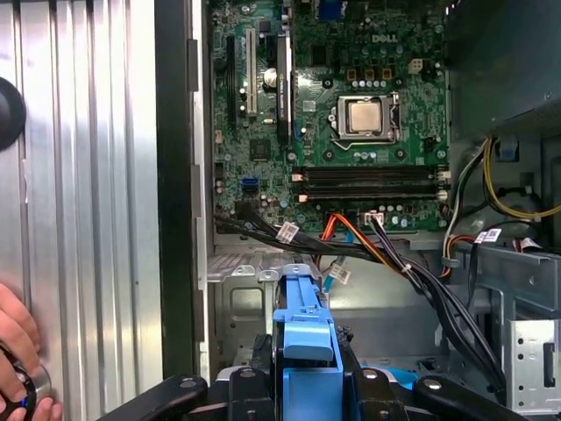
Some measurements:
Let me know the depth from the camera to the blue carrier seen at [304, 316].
roughly 14.4 cm
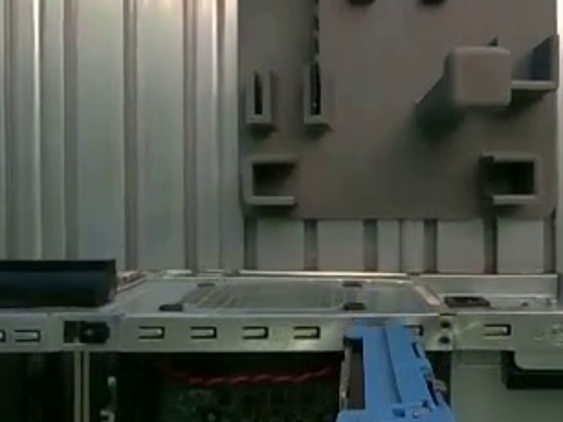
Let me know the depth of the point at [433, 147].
roughly 46.6 cm
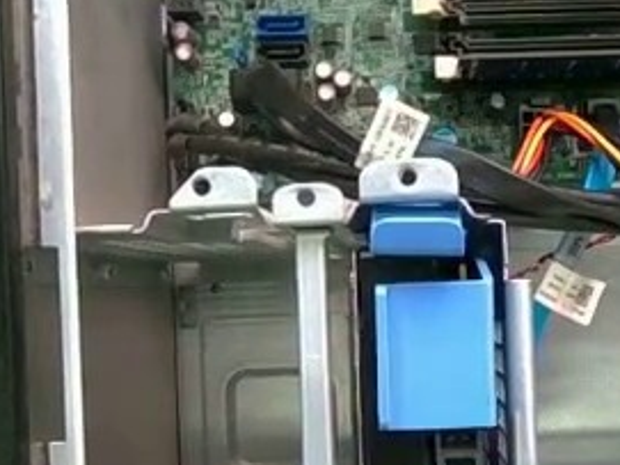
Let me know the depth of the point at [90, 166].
roughly 21.7 cm
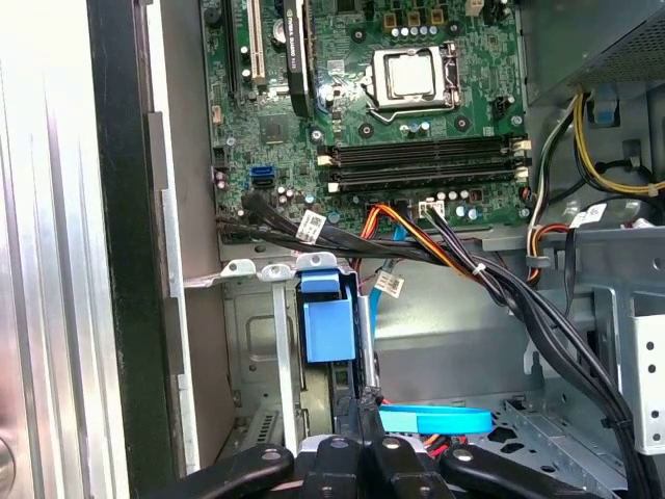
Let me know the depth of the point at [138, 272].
roughly 16.0 cm
